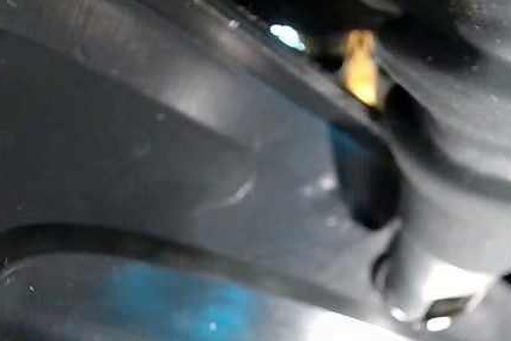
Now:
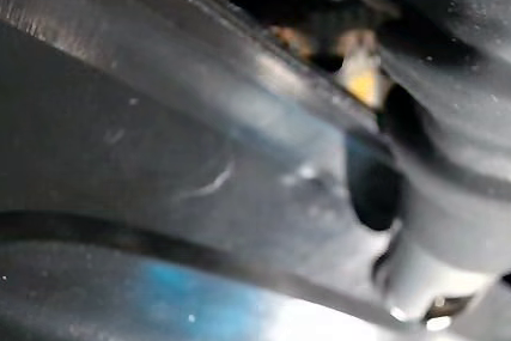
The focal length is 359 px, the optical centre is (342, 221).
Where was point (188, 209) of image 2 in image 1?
moved
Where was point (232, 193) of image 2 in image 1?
moved
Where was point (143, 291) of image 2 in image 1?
moved
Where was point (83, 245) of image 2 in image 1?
moved
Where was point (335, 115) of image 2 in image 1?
moved
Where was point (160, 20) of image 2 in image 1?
moved
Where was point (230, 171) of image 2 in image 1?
moved
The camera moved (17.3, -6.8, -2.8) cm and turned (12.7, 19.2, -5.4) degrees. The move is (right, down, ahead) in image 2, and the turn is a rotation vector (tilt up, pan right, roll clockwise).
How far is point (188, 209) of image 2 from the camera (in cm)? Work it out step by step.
Same point in image 1: it moved, so can't triangulate
Depth ≈ 10.0 cm
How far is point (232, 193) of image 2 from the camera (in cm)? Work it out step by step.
Same point in image 1: it moved, so can't triangulate
Depth ≈ 10.0 cm
